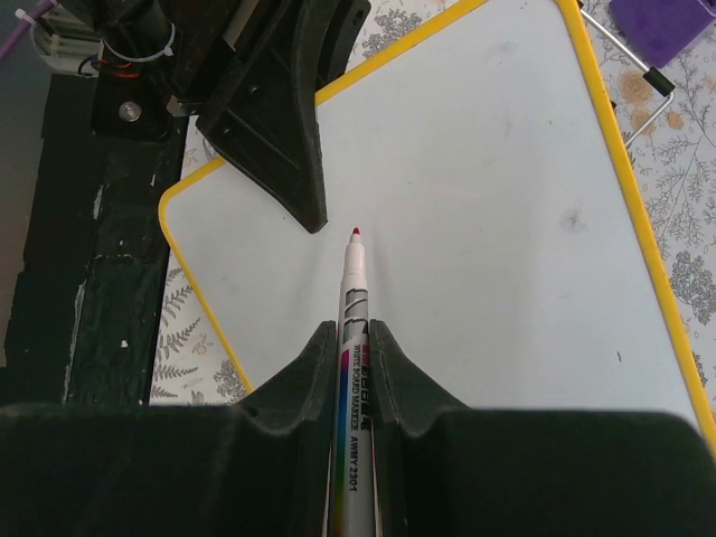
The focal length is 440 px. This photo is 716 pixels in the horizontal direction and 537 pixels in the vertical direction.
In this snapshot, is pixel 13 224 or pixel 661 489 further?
pixel 13 224

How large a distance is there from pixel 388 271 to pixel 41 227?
0.333 meters

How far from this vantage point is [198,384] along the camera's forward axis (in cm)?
37.9

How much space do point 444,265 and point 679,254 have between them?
36.5 centimetres

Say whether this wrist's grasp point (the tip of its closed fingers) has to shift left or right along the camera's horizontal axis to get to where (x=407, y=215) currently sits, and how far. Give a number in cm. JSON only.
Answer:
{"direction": "right", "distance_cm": 2.6}

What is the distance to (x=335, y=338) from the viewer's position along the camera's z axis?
12.9 centimetres

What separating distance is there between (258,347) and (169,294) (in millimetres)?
136

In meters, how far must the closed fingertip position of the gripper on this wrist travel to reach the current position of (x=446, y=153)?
0.102

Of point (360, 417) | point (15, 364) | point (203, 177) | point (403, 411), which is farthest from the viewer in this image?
point (15, 364)

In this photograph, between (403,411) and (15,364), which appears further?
(15,364)

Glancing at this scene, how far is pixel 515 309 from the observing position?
215 mm

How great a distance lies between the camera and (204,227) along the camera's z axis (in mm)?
288

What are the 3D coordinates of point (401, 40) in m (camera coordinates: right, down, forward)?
(0.019, -0.105, 0.196)

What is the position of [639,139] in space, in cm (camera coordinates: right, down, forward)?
(30.0, -14.3, 46.4)

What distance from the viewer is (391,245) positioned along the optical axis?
0.764 ft

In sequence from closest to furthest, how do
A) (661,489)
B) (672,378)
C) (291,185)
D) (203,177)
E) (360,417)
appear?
(661,489)
(360,417)
(672,378)
(291,185)
(203,177)

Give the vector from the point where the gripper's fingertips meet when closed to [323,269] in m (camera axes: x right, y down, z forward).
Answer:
(-0.019, -0.022, 0.108)

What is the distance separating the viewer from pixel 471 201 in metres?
0.207

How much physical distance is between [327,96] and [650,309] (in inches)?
7.11

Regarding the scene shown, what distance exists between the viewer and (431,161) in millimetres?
209

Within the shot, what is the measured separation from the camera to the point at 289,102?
21.7 cm

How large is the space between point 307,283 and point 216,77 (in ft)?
0.399

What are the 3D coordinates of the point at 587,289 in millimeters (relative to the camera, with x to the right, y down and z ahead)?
(104, 7, 198)

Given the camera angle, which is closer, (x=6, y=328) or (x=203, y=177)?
(x=203, y=177)

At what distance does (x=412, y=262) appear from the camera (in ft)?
0.757

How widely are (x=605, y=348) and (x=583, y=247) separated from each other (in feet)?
0.163

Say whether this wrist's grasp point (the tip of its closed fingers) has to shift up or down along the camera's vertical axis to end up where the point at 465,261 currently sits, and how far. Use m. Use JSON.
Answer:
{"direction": "up", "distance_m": 0.025}
